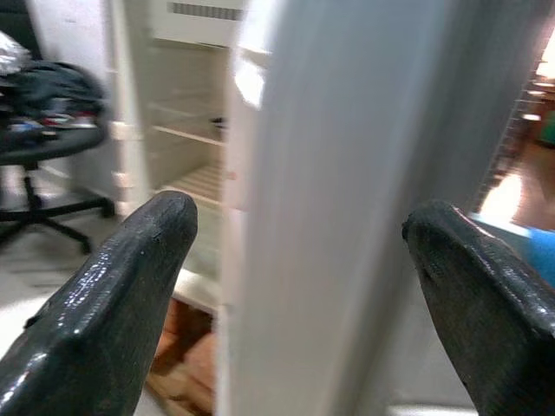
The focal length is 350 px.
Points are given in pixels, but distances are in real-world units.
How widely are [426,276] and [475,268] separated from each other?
2.2 cm

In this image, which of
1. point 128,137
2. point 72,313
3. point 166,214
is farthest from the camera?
point 128,137

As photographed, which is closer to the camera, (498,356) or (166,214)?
(498,356)

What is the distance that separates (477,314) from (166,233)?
69mm

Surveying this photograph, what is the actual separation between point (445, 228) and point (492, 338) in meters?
0.03

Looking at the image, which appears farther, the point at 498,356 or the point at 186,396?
the point at 186,396

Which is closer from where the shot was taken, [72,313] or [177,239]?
[72,313]

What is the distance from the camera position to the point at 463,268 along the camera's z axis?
0.07 m

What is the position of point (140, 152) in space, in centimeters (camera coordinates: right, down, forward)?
(-34.4, -12.8, 87.7)

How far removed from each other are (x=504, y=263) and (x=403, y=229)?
0.111ft

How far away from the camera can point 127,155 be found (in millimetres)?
848

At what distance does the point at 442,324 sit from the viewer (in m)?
0.08

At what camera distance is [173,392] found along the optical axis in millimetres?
901

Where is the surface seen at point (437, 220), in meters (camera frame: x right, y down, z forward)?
(0.039, 0.004, 0.086)

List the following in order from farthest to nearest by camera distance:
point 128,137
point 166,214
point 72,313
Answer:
point 128,137 → point 166,214 → point 72,313

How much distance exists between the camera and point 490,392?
68mm

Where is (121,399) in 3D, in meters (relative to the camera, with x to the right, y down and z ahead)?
(-0.029, 0.037, 0.065)

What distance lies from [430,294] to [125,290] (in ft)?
0.24

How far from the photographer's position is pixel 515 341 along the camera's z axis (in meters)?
0.06

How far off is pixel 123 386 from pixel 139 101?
2.853ft

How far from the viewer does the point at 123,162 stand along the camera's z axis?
33.57 inches

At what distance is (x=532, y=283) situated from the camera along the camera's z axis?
6.2cm

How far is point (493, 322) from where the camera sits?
6.6 cm
